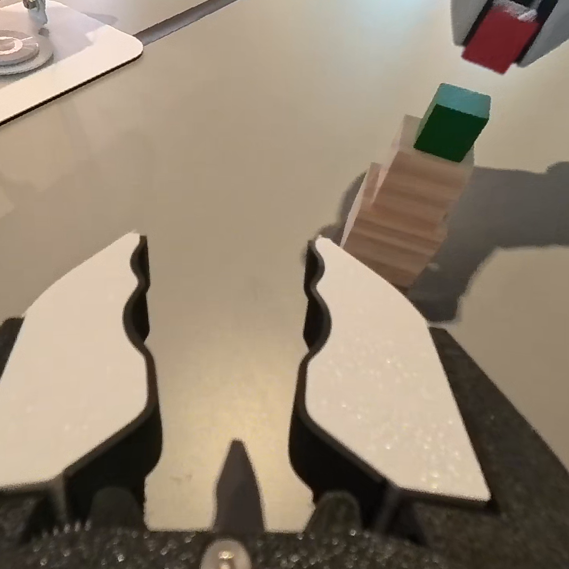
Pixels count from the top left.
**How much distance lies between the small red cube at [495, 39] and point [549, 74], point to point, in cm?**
43.0 cm.

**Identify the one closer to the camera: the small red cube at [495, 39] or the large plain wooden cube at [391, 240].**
The small red cube.

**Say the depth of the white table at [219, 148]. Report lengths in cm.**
34.4 cm.

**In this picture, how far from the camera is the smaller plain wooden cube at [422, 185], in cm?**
24.0 cm.

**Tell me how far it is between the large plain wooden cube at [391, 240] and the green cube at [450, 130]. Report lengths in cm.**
7.0 cm.

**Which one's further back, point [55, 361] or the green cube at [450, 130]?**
The green cube at [450, 130].

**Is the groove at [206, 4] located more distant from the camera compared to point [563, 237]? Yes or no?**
Yes.

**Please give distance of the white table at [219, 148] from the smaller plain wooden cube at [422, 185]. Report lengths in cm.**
17.4 cm.

